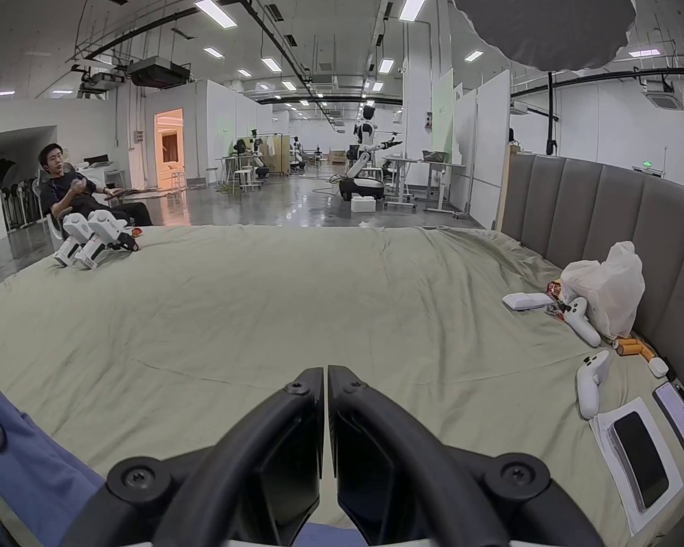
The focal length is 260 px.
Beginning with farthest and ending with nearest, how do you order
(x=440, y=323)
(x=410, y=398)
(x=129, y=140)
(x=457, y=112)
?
(x=129, y=140)
(x=457, y=112)
(x=440, y=323)
(x=410, y=398)

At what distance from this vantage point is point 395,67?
17.826ft

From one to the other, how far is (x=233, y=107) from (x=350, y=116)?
131.78 inches

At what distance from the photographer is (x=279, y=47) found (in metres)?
4.697

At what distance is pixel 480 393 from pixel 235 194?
539.8 centimetres

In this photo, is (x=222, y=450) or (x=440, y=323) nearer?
(x=222, y=450)

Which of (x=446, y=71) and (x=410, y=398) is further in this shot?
(x=446, y=71)

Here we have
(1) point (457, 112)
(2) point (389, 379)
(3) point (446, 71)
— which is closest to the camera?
(2) point (389, 379)

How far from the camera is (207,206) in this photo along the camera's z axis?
4056 mm

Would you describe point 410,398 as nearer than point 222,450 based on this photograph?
No

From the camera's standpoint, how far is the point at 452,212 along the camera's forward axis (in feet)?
11.270

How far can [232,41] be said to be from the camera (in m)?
4.675

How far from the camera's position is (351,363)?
1.238ft

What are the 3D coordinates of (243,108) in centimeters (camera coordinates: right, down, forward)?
(-279.6, -468.6, 619.1)

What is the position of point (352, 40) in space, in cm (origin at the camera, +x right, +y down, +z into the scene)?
(34.6, -626.9, 525.1)

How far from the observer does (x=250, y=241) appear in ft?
2.793

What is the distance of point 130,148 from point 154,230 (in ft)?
22.902

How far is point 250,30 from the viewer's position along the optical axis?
14.349ft

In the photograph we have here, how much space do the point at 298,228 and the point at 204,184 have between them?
6388mm

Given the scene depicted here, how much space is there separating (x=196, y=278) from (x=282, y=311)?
277mm

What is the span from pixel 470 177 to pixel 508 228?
2.614 metres

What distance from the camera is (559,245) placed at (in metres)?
0.654

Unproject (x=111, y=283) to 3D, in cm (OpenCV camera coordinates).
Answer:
(-62.0, 3.9, 53.2)
